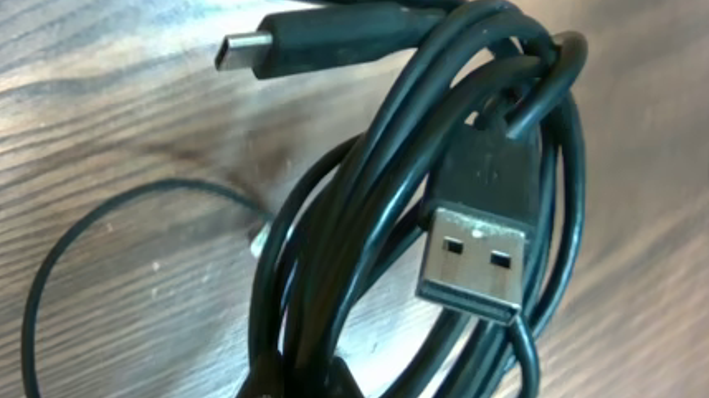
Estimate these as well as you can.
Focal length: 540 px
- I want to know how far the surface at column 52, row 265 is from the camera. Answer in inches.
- 7.4 inches.
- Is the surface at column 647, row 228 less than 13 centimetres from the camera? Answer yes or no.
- No.
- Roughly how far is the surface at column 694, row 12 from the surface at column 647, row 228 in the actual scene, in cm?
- 10.2 centimetres.
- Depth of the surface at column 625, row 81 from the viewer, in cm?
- 25.1 centimetres.
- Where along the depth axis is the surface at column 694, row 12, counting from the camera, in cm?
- 25.6 centimetres.
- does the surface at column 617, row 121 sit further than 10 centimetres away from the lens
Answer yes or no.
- Yes.
